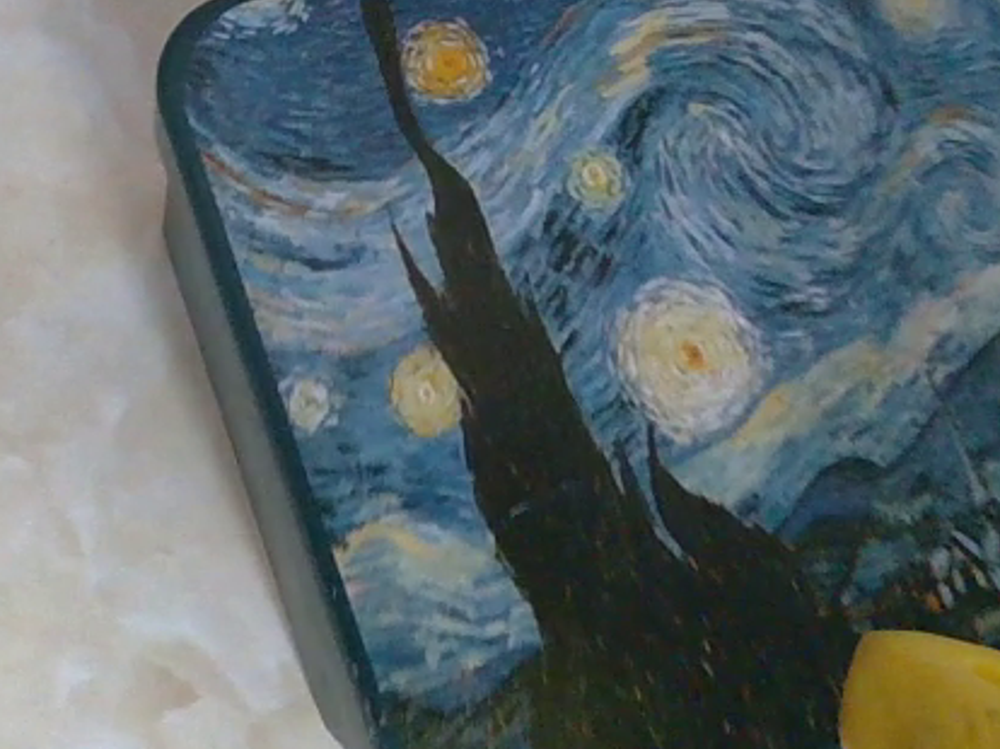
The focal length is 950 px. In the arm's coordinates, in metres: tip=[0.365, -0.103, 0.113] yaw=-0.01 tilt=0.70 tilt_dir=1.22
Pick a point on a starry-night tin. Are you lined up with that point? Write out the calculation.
Starry-night tin: pixel (665, 274)
Spot straight below the gripper: (311, 641)
Error right in the image ≈ 0.051 m
Error up in the image ≈ 0.051 m
Image right, in the arm's axes = (cos(yaw), sin(yaw)) = (cos(-0.01), sin(-0.01)) = (1.000, -0.010)
Image up, in the arm's axes = (-sin(yaw), cos(yaw)) = (0.010, 1.000)
Move = error right × image right + error up × image up = 0.051 × (1.000, -0.010) + 0.051 × (0.010, 1.000) = (0.052, 0.050) m
Goal = tip + move = (0.365, -0.103) + (0.052, 0.050) = (0.417, -0.053) m
Length of the move = √(0.052² + 0.050²) = 0.072 m
Lined up (within 0.02 m)? 0.072 ≥ 0.02, so no
